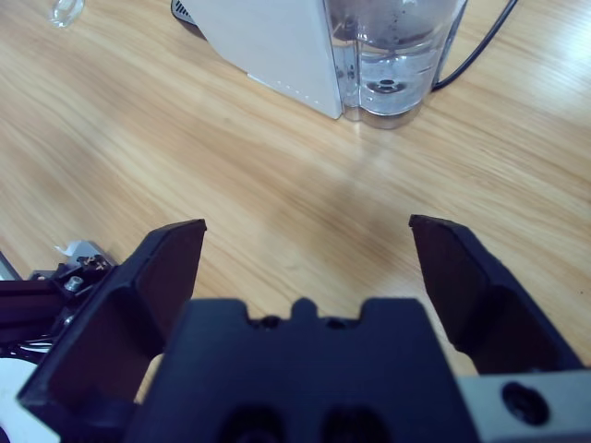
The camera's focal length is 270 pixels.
**Question:** Can you measure the point at (112,334) to the machine located at (268,38) (meters)? Tell me briefly.
**Answer:** About 0.239 meters.

**Question:** depth of the point at (112,334)
In meters, please. Tell me briefly.
**Answer:** Around 0.069 meters.

**Question:** depth of the point at (530,20)
In meters, please. Tell me briefly.
**Answer:** 0.251 meters.

**Question:** Where along the depth axis is the machine located at (268,38), counting from the camera (meters)? Tell me briefly.
**Answer:** Somewhere near 0.221 meters.

